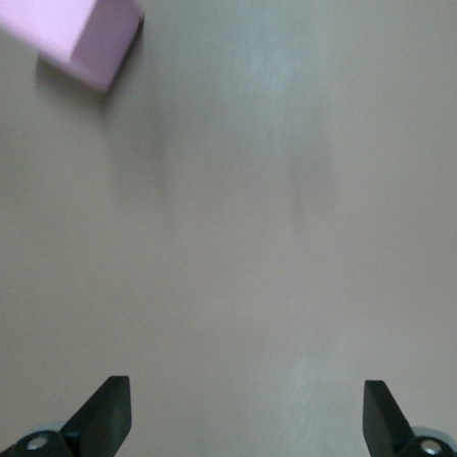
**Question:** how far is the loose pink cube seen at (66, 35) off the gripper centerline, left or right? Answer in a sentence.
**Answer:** The left/right gap between the gripper fingers and the loose pink cube seen at (66, 35) measures 11.5 cm left.

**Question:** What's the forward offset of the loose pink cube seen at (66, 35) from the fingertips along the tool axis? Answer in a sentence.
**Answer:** Looking down the gripper's axis, the fingertips are behind the loose pink cube seen at (66, 35) by 9.1 cm.

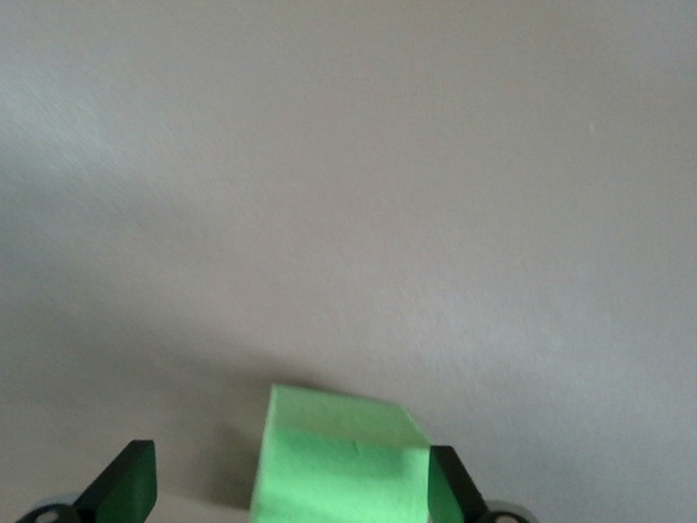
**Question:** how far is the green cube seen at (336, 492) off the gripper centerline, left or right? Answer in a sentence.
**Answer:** The left/right gap between the gripper fingers and the green cube seen at (336, 492) measures 1.5 cm right.

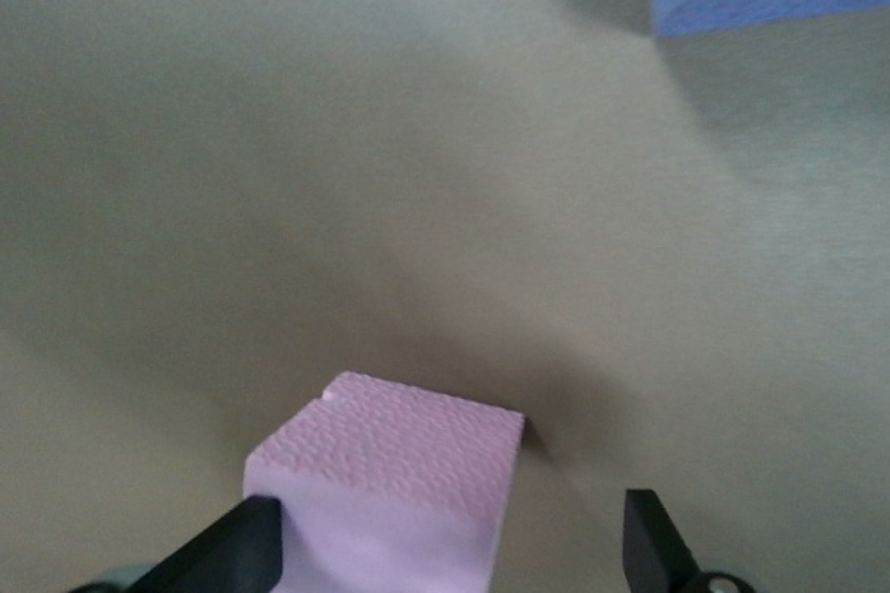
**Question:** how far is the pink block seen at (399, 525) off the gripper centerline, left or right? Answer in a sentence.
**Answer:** The left/right gap between the gripper fingers and the pink block seen at (399, 525) measures 1.0 cm left.

